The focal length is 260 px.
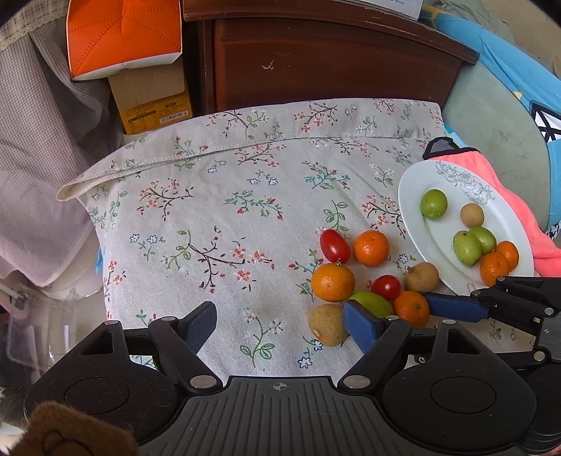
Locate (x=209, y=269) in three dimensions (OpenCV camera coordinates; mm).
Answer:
(-55, 21, 196)

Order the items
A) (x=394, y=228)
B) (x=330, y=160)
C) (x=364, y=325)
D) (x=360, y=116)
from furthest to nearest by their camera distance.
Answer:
(x=360, y=116)
(x=330, y=160)
(x=394, y=228)
(x=364, y=325)

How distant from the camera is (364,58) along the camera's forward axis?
279mm

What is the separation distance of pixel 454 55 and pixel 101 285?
83.6 centimetres

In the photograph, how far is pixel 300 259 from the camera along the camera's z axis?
0.682ft

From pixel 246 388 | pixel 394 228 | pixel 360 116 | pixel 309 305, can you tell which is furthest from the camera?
pixel 360 116

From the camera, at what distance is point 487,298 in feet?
0.438

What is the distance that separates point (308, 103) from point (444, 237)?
0.727 feet

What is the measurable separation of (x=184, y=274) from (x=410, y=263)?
191mm

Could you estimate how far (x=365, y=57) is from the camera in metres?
0.278

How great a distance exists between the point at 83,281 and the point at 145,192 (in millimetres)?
374

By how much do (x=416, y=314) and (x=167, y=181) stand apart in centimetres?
25.1

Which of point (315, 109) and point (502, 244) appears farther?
point (315, 109)

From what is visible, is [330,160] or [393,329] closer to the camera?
[393,329]

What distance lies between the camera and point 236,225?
0.219 m

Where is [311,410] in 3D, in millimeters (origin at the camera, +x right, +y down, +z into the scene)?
(6, 36, 47)

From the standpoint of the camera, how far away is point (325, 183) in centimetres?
25.6

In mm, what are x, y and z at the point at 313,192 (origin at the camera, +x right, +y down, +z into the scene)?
(31, -48, 246)

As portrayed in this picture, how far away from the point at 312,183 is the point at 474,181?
22.9 cm

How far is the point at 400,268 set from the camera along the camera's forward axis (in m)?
0.211

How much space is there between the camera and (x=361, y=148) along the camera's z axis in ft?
0.999

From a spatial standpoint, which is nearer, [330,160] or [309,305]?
[309,305]

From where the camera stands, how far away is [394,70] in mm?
306
